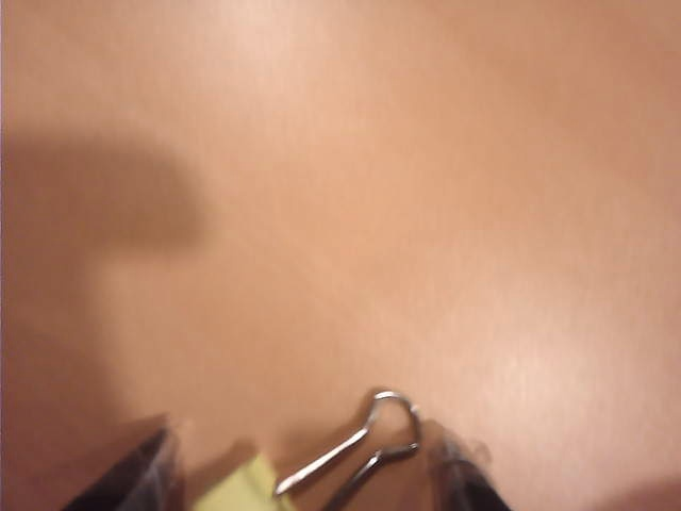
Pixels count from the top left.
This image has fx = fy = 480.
Query: How close are the fingertips to the yellow clip at <246, 492>, distance-wise in millimeters? Answer in JSON.
Result: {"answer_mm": 16}
